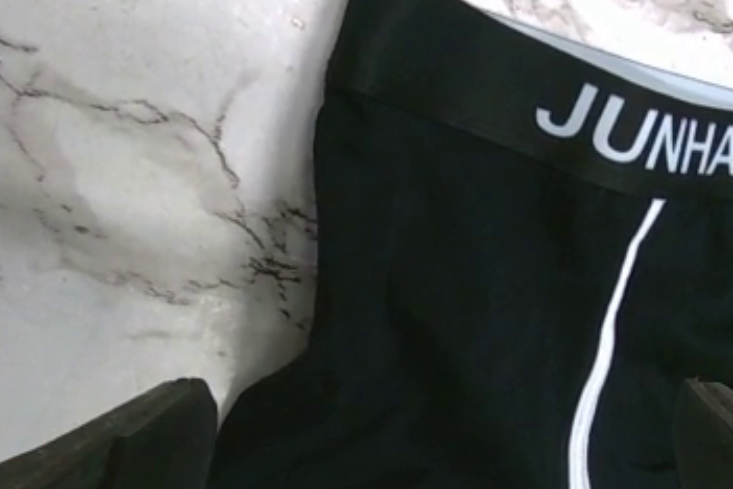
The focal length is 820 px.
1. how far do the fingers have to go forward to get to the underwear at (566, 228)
3.5 in
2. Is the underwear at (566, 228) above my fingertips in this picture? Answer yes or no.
yes
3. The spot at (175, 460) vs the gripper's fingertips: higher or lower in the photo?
lower
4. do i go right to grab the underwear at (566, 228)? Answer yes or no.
yes
